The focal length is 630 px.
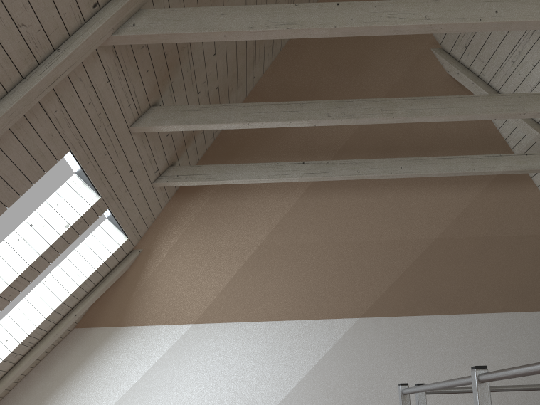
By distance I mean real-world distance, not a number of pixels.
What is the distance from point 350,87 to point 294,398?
176 cm

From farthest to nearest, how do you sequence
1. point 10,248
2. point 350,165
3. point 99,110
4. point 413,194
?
point 413,194, point 350,165, point 10,248, point 99,110

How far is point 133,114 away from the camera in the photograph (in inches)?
99.0

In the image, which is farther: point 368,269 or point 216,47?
point 368,269

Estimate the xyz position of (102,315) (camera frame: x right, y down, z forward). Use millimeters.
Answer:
(-1002, 669, 3661)

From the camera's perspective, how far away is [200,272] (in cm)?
362

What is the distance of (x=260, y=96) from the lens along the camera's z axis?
3348 millimetres

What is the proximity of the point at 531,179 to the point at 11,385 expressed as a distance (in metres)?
3.17

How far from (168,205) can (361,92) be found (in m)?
1.17

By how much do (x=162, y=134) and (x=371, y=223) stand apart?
4.42 feet

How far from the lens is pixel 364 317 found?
376cm

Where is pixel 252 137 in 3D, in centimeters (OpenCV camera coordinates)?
(-10, -33, 341)

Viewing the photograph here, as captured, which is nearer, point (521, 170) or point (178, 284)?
point (521, 170)

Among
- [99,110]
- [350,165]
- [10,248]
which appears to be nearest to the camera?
[99,110]

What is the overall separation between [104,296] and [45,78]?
2.00m

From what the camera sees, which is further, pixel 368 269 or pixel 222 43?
pixel 368 269

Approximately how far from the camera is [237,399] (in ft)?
11.7

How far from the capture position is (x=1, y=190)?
213cm

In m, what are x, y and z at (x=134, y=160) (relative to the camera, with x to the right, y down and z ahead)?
(-0.59, -0.18, 2.80)

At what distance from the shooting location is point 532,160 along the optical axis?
3.23m

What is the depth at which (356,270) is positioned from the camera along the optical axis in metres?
3.66

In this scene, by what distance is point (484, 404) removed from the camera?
58.6 inches

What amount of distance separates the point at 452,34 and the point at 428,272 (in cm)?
129
